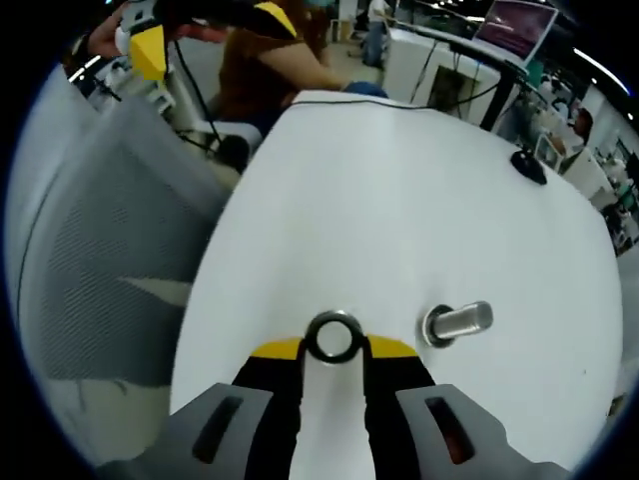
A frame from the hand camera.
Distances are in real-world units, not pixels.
From pixel <300, 121>, how far is pixel <423, 182>? Answer: 201 mm
From pixel <284, 333>, how far is pixel <393, 73>? Answer: 2176 mm
From pixel <387, 355>, how far is pixel <325, 366>? Answer: 82 mm
Give the depth of pixel <325, 366> relative to the camera. Answer: 143 mm
From where this photo was taken, how far away is pixel <423, 182>? Answer: 224 mm
Say whether pixel <269, 332> sits closer to the lens than pixel <387, 355> does. (yes/no) Answer: no
Hey, which is nearer the camera, pixel <284, 333> or pixel <393, 73>? Answer: pixel <284, 333>
If I'm looking through this camera, how far away is pixel <300, 121>? Answer: 282 mm
